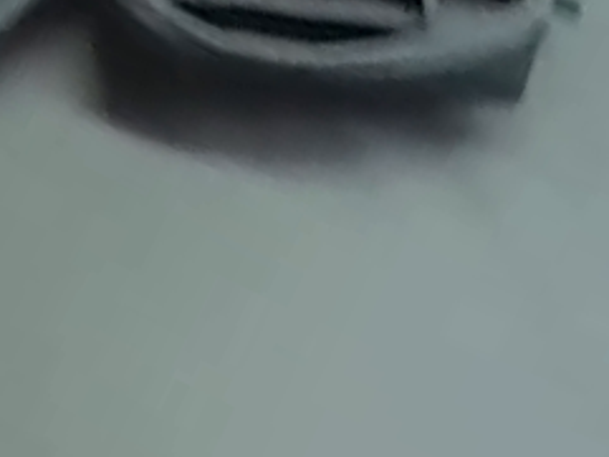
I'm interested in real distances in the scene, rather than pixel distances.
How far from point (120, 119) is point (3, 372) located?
10.8cm

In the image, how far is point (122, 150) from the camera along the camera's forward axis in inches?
21.60

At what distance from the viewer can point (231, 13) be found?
19.95 inches

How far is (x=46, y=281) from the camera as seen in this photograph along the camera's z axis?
547 mm

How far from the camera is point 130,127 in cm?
54.8

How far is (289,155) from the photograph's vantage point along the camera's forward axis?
56.3cm

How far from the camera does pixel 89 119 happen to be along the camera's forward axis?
543 millimetres

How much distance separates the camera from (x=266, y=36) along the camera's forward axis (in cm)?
50.2

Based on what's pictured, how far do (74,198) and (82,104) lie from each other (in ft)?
0.121

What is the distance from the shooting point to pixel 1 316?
541 millimetres

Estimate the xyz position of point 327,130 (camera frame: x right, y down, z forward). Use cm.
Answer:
(0.9, -3.9, 56.1)

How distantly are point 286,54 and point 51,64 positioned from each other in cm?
9.8

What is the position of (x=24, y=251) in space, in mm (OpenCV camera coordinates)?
(-109, 9, 541)

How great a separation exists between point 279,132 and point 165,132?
0.045m

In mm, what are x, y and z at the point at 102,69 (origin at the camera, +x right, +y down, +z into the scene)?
(-78, -62, 541)

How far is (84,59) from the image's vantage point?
53.9 centimetres

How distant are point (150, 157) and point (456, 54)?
5.16 inches

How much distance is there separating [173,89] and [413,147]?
9.8cm
